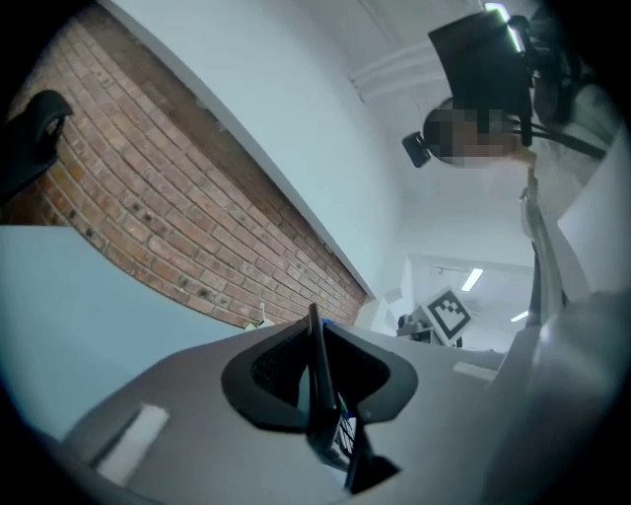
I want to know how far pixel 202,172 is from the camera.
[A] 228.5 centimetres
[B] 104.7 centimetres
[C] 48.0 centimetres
[C] 48.0 centimetres
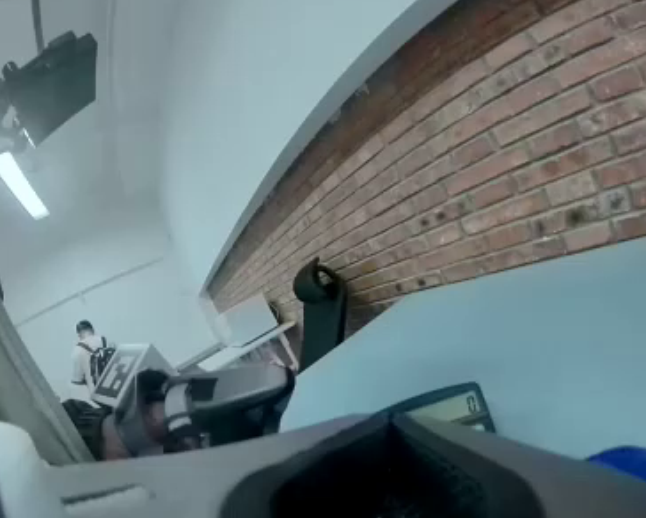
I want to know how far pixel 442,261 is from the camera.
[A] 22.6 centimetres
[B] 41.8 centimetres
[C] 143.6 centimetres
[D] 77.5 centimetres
[D] 77.5 centimetres
